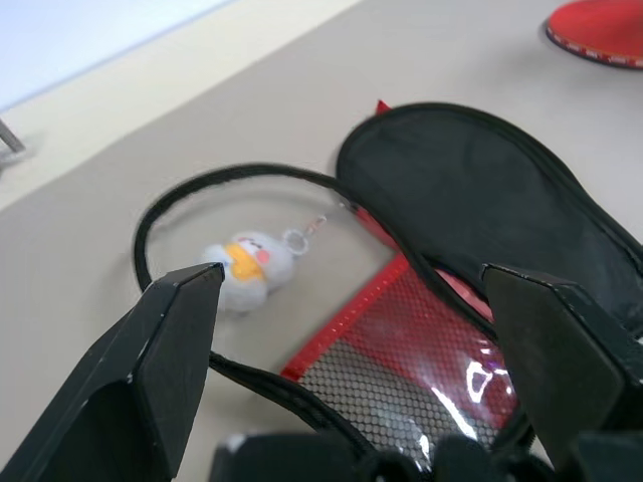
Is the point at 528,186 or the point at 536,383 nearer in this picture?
the point at 536,383

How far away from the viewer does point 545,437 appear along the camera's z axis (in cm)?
7.6

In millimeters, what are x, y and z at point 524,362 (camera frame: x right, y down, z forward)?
(43, 25, 83)

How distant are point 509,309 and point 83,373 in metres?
0.086

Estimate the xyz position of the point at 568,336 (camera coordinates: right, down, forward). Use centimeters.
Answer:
(4.4, 1.7, 6.9)

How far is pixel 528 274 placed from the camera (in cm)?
8.7

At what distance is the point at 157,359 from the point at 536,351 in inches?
2.84

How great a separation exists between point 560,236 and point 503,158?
8.3 centimetres

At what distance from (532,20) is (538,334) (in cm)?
51.4

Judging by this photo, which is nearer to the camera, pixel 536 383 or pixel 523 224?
pixel 536 383

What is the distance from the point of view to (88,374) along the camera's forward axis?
59 millimetres

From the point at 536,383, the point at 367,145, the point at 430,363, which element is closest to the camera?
the point at 536,383

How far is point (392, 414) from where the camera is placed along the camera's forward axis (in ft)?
0.686

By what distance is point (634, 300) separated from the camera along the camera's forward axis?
9.73 inches

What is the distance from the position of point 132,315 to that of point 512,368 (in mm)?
80

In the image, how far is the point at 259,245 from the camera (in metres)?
0.261

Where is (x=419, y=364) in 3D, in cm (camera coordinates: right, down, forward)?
(5.6, 6.9, 22.5)

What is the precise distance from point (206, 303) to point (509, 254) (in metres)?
0.232

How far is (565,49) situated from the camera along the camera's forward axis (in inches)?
16.73

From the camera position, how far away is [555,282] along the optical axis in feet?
0.251

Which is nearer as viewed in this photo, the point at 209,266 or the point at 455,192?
the point at 209,266

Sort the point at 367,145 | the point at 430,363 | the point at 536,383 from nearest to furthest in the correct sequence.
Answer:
the point at 536,383, the point at 430,363, the point at 367,145

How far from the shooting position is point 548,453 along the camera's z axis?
7.5 cm
